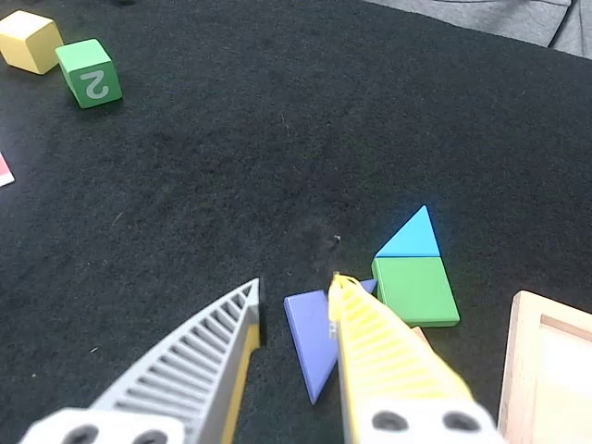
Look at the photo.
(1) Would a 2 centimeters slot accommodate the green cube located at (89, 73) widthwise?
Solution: No.
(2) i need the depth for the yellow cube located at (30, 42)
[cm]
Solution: Roughly 26.7 centimeters.
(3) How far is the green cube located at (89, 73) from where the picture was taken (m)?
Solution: Roughly 0.256 meters.
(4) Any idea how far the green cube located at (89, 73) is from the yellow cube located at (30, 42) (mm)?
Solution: Roughly 50 millimeters.
